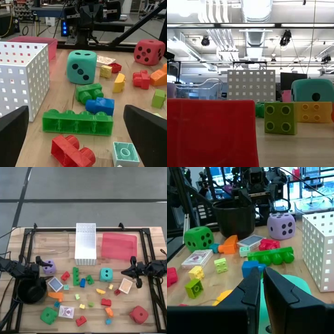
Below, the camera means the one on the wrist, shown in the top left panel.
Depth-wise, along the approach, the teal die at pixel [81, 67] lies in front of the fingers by 306 millimeters.
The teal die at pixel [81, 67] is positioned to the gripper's right.
